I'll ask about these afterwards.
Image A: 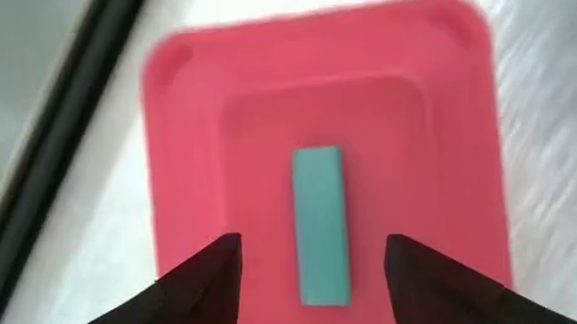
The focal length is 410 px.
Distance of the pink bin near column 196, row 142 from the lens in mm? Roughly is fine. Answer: 209 millimeters.
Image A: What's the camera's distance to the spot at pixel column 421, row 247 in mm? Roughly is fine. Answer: 95 millimeters.
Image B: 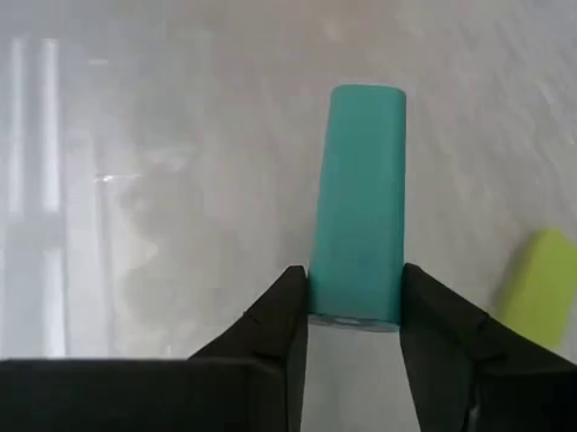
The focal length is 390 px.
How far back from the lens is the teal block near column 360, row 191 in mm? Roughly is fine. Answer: 98 millimeters.
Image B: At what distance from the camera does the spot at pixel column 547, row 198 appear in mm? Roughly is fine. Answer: 193 millimeters.
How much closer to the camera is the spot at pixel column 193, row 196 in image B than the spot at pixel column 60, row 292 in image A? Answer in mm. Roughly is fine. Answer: 71 millimeters.
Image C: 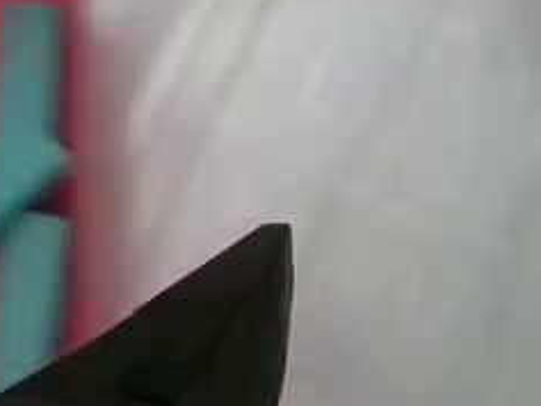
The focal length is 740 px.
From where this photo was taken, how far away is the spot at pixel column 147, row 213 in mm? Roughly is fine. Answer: 307 millimeters.
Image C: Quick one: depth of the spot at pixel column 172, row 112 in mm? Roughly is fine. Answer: 313 millimeters.
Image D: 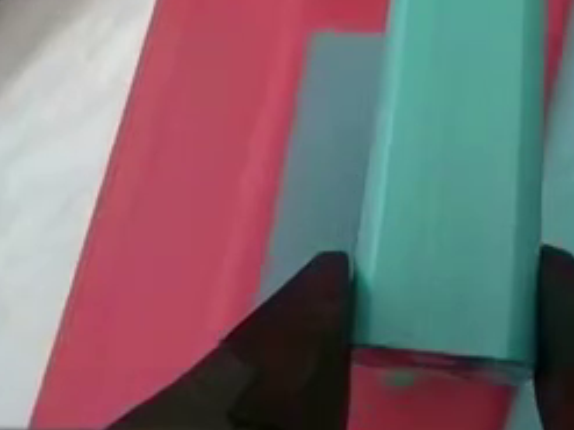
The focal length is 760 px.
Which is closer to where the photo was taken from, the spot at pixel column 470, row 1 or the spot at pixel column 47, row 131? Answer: The spot at pixel column 470, row 1.
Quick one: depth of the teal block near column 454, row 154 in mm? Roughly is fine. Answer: 99 millimeters.
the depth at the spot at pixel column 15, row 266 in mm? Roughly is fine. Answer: 208 millimeters.
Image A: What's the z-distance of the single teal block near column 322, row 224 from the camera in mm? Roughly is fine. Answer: 196 millimeters.
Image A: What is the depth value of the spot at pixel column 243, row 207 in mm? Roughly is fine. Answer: 217 millimeters.
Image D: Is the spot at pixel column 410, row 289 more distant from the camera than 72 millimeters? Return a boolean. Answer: True
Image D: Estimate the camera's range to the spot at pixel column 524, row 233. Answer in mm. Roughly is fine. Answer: 94 millimeters.
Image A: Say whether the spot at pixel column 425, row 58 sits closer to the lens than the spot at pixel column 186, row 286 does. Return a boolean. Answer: False
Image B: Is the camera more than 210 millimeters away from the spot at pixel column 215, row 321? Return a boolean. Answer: False
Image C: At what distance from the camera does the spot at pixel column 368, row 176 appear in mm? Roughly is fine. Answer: 314 millimeters.
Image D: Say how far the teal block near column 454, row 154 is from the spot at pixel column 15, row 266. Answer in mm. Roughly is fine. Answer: 146 millimeters.
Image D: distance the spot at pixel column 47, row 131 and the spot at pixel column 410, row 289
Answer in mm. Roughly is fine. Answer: 151 millimeters.
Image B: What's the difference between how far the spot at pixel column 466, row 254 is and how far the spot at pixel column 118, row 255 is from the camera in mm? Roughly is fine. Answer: 27 millimeters.
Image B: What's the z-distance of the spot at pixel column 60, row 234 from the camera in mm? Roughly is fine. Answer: 141 millimeters.
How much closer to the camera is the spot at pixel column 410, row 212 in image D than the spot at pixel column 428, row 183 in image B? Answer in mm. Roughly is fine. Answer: 86 millimeters.
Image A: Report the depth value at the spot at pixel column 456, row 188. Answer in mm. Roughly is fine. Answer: 205 millimeters.
